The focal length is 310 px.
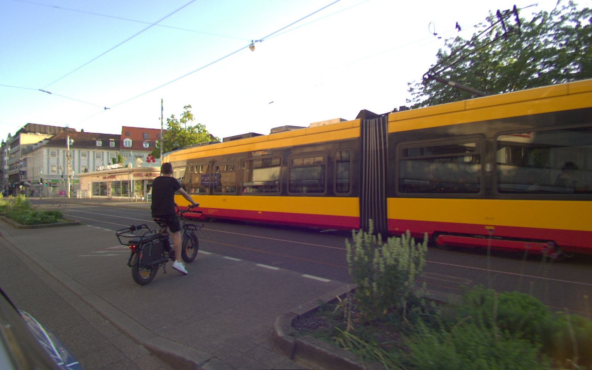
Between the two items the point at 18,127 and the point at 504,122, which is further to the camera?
the point at 18,127

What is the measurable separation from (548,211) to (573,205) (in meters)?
0.36

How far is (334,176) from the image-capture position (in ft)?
33.9

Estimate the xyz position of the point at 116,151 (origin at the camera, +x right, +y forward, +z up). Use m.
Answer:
(-42.78, 75.37, 7.72)

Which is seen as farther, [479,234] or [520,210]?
[479,234]

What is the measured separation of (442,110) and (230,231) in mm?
7206

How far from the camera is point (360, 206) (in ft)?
26.6

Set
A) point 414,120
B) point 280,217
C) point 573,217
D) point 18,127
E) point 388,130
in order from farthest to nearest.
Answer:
1. point 18,127
2. point 280,217
3. point 388,130
4. point 414,120
5. point 573,217

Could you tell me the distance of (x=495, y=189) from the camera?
6.14 meters

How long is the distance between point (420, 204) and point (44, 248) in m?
9.09

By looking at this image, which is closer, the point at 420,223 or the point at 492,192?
the point at 492,192

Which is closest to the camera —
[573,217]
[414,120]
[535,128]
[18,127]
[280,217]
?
[573,217]

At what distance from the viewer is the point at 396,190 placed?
24.8 ft

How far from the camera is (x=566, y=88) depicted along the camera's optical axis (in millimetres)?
5484

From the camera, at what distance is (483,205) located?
20.7 feet

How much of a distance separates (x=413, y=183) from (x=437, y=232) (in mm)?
1176

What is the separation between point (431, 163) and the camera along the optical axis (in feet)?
29.1

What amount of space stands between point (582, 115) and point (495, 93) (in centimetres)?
141

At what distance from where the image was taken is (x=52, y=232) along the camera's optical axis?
10159 millimetres

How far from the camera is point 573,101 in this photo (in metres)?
5.45

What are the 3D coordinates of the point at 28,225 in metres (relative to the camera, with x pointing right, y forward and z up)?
(-9.49, 11.12, -1.45)

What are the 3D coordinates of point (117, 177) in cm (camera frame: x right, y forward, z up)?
(-2297, 4054, 86)

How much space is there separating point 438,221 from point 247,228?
20.9 feet
